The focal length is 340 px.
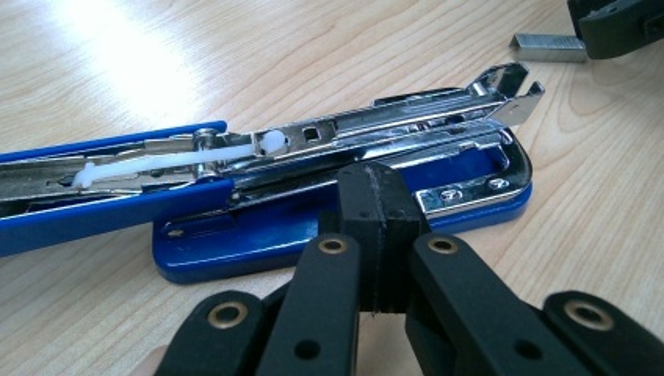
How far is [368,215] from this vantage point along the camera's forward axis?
0.071 metres

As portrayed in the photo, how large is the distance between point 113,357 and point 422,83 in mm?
161

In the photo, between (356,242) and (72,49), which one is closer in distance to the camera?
(356,242)

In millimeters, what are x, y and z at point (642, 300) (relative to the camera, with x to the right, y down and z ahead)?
(100, 36, 108)

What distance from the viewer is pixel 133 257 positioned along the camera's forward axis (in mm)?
112

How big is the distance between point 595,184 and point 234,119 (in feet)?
0.496

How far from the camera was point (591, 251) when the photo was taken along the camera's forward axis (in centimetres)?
11.7

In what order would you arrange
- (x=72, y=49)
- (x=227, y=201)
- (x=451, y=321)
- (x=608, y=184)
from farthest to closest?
(x=72, y=49) → (x=608, y=184) → (x=227, y=201) → (x=451, y=321)

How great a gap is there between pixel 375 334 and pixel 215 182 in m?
0.064

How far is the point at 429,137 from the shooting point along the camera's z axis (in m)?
0.111

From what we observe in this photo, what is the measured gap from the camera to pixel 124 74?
0.167m

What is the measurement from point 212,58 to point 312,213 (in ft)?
0.371

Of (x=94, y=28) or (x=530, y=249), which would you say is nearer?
(x=530, y=249)

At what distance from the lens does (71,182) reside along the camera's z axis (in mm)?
92

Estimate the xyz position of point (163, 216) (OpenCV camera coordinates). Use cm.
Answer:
(-4.8, 0.8, 9.7)

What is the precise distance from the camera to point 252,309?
0.057 meters

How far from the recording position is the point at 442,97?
0.115 meters
